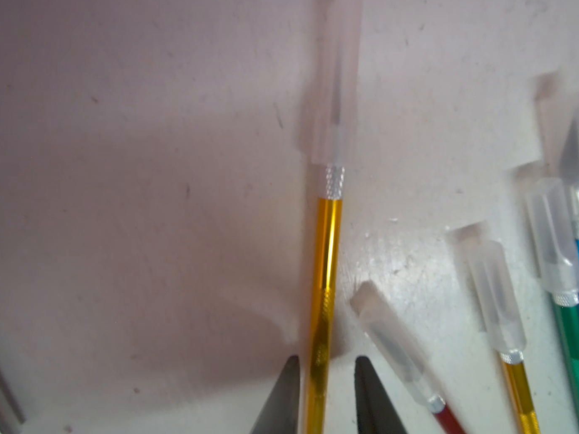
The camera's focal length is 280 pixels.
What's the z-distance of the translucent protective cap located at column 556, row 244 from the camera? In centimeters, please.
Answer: 10 centimeters.
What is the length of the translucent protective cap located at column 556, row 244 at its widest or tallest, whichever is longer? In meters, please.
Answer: 0.04 meters.
